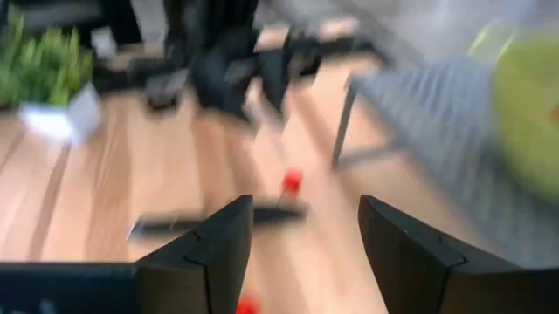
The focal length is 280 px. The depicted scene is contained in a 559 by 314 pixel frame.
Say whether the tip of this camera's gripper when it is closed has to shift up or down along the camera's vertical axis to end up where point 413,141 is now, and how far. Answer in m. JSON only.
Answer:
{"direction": "up", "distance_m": 0.032}

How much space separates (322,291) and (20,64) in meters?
0.431

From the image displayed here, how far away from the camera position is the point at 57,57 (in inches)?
13.89

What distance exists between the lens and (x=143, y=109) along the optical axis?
48.5 centimetres

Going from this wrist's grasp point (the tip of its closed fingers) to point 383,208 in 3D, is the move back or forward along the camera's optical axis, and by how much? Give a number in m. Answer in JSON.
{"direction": "back", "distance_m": 0.018}

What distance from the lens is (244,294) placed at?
28.3cm

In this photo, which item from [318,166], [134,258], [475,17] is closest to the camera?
[134,258]

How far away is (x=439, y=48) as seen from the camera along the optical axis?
245.0cm

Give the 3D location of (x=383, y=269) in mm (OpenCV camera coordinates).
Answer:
(32, 34, 85)

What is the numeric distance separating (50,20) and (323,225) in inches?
29.14

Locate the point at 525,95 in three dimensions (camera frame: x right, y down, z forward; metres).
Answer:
(0.149, -0.038, 0.171)

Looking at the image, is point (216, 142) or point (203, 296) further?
point (216, 142)

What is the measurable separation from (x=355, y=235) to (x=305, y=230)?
5.7 centimetres

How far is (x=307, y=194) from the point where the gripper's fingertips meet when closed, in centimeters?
25.9

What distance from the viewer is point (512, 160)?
211 millimetres

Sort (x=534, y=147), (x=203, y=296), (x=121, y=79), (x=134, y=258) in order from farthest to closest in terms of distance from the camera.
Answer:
1. (x=121, y=79)
2. (x=134, y=258)
3. (x=534, y=147)
4. (x=203, y=296)

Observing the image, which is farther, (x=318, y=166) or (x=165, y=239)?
(x=318, y=166)

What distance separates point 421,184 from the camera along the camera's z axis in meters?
0.376

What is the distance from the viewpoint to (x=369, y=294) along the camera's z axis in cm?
28.3

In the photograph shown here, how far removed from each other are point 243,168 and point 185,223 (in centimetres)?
11.0

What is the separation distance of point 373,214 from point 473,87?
0.915ft

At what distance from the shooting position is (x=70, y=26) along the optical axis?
0.642 meters

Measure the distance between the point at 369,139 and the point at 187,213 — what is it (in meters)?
0.280

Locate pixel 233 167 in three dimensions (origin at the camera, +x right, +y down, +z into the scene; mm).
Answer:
(-63, 12, 397)

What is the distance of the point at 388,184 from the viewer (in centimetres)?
37.6

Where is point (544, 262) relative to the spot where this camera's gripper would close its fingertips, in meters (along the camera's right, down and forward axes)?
(0.149, 0.044, 0.060)

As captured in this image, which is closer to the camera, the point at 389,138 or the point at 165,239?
the point at 165,239
